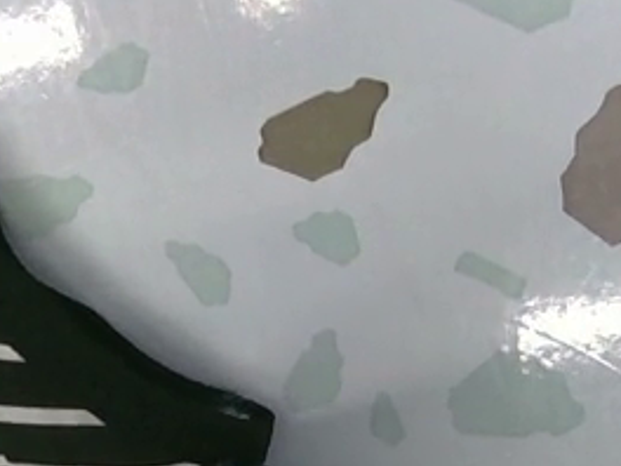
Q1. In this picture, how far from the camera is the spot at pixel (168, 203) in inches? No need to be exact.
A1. 5 inches

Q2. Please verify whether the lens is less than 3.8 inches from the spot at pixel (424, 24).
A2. no

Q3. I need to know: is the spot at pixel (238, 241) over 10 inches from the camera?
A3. no

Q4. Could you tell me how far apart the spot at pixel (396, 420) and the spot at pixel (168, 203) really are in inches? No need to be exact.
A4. 2 inches

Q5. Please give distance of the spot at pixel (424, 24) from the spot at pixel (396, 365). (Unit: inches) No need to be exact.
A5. 2 inches

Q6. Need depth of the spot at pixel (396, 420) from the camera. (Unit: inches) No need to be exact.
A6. 6 inches

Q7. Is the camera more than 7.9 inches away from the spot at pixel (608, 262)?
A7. no

